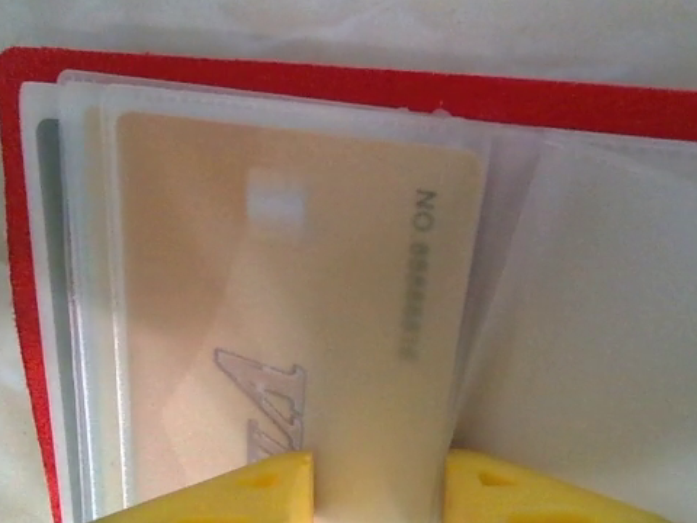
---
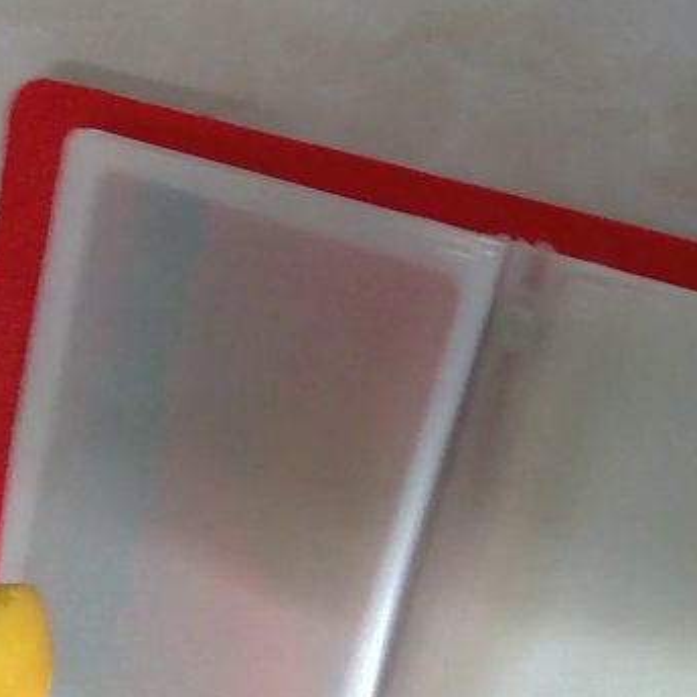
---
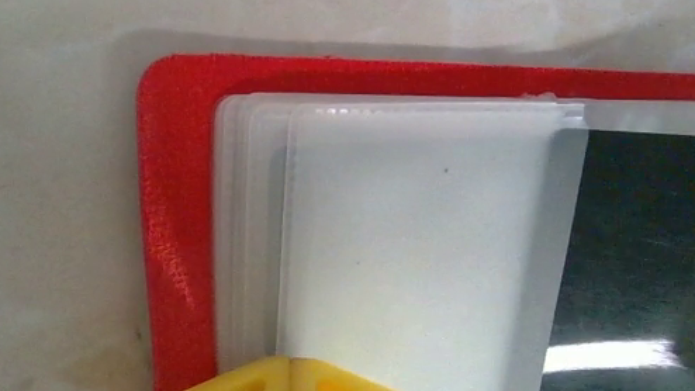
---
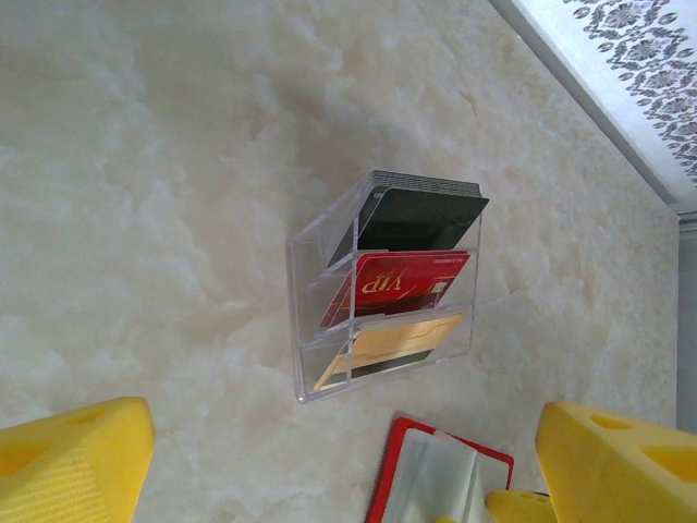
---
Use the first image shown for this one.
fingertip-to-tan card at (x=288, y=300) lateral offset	1.3 cm left.
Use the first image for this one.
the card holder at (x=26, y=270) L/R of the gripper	Left.
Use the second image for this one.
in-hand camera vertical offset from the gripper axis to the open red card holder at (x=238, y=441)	0.9 cm up.
